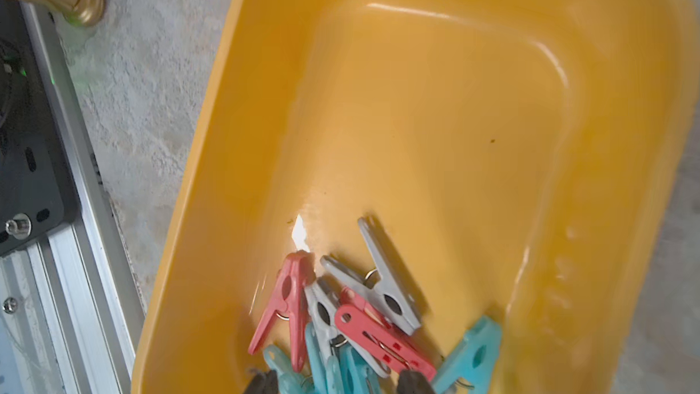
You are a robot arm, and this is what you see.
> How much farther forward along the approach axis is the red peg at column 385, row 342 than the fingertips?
67mm
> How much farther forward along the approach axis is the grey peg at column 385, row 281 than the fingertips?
83mm
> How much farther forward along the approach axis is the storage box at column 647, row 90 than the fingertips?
69mm
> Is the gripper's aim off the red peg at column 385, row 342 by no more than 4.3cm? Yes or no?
no
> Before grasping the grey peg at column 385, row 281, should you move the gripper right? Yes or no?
yes
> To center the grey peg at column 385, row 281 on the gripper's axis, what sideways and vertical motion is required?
22mm to the right and 42mm down
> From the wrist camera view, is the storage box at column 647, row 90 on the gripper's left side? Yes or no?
no
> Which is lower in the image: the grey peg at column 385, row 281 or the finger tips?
the finger tips
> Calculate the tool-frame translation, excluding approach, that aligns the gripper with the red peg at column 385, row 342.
22mm to the right and 62mm down
